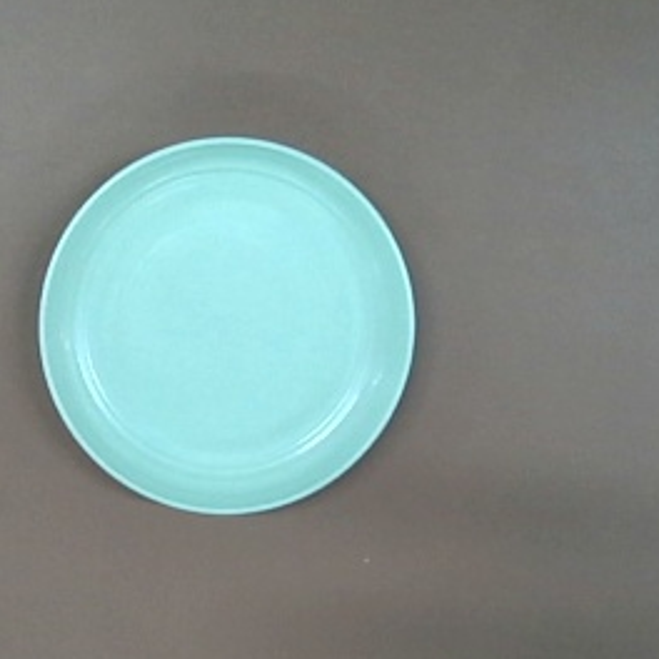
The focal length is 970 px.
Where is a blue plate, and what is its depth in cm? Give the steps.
Pixel: (228, 298)
Edges: (227, 138), (227, 512)
Size in pixels = 512 - 138 = 374 px
True size: about 19.9 cm
Distance from the camera = focal length * true size / size in pixels = 970 * 19.9 / 374 = 51.6 cm
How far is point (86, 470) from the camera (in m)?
0.554
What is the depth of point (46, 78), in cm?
50.8
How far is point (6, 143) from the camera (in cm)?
51.5
